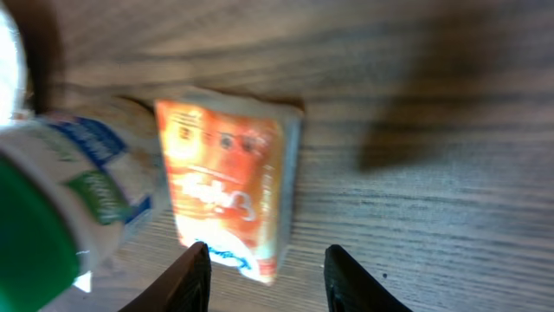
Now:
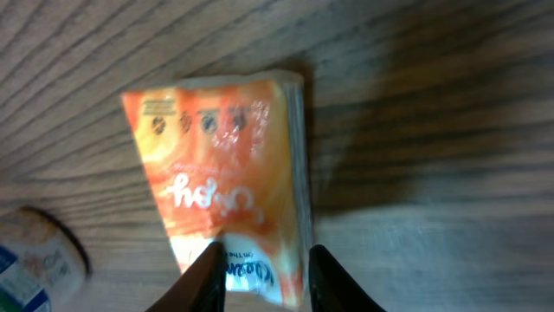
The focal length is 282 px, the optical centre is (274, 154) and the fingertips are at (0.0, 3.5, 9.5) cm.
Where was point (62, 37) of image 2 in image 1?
out of view
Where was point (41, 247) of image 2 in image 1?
[148, 141]
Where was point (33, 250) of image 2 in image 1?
[140, 143]
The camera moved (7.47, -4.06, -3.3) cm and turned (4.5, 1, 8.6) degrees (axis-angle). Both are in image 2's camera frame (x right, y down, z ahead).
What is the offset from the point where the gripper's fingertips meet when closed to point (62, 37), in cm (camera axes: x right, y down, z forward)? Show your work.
Match in image 1: out of view, so can't triangulate
Estimated depth ≈ 11.3 cm
Right of the camera = (x - centre x) × depth / focal length = (62 - 274) × 11.3 / 282 = -8.5 cm
Down from the camera = (y - centre y) × depth / focal length = (37 - 154) × 11.3 / 282 = -4.7 cm
Offset = (right, down, depth) - fingertips = (-8.5, -4.7, 11.3) - (0.0, 3.5, 9.5) = (-8.5, -8.2, 1.8) cm
If I closed now, would that point be between the fingertips? no
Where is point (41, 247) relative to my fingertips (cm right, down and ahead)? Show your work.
Match in image 1: (148, 141)
Lens distortion: small
Without the rotation = (148, 141) rotated by (-4.5, -1, -8.6) degrees = (143, 183)
Shift in x = 143 - 41 = 102 px
Pixels from centre = 143 - 274 = -131 px
Depth = (focal length × move right - pixels from centre × move ahead) / shift = (282 × 7.47 - (-131) × (-3.3)) / 102 = (2106.54 - 432.3) / 102 = 1674.24 / 102 = 16.4 cm
Right of the camera ≈ -13.8 cm
Down from the camera ≈ 5.5 cm
Offset = (right, down, depth) - fingertips = (-13.8, 5.5, 16.4) - (0.0, 3.5, 9.5) = (-13.8, 2.0, 6.9) cm
If I closed now, would that point be between the fingertips? no
